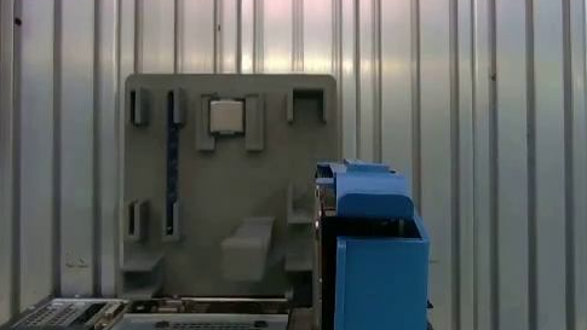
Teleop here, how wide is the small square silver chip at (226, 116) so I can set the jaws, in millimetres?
32 mm.

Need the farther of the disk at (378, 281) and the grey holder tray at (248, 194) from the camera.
The grey holder tray.

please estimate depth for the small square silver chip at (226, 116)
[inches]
18.3 in.

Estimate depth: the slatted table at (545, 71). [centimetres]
49.8 cm.

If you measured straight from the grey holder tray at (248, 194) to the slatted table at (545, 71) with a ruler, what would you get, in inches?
13.0 in.

